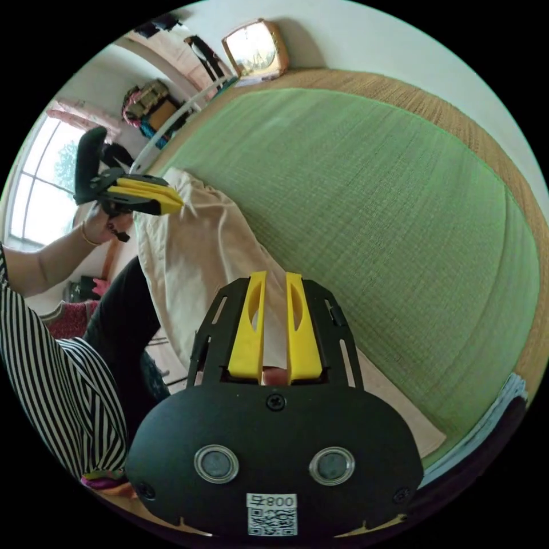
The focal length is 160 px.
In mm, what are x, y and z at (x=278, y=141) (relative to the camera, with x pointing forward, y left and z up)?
(326, -8, 361)

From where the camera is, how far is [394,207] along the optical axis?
212mm

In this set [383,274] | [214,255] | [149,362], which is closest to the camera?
[383,274]

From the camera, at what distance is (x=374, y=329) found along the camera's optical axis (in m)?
0.200

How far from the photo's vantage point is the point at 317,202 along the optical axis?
264mm

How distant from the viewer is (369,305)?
20.9 cm

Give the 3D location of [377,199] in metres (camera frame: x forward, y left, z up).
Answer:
(0.225, -0.178, 0.139)

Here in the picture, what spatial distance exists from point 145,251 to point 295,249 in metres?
0.467

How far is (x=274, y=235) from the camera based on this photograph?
11.19 inches

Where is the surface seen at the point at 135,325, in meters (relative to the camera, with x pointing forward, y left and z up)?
(0.424, 0.495, -0.159)

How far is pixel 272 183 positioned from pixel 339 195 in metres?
0.146

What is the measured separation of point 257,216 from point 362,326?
27.2 cm

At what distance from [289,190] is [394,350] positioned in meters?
0.334

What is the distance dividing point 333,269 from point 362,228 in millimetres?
86

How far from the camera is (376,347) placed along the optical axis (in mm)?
193

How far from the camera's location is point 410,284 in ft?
0.627

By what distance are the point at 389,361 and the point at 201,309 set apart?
340mm

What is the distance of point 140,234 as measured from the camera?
428 mm

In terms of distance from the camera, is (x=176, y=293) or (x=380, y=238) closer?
(x=380, y=238)

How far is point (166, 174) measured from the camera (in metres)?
0.468

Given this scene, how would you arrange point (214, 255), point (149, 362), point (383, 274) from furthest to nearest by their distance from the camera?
point (149, 362) → point (214, 255) → point (383, 274)

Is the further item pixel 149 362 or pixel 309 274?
pixel 149 362

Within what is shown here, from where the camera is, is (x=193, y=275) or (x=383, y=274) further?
(x=193, y=275)
